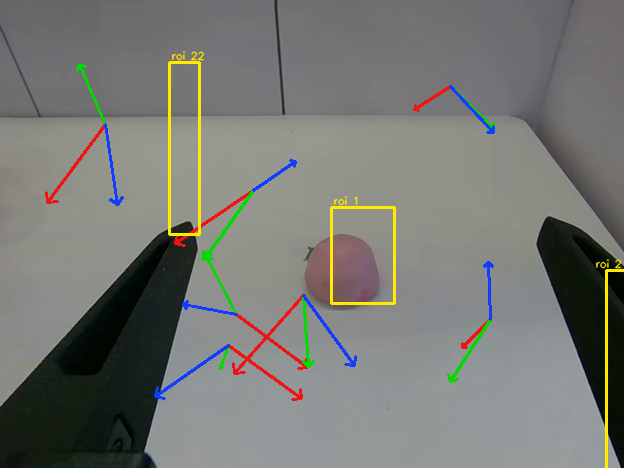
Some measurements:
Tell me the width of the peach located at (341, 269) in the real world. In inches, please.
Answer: 2.3
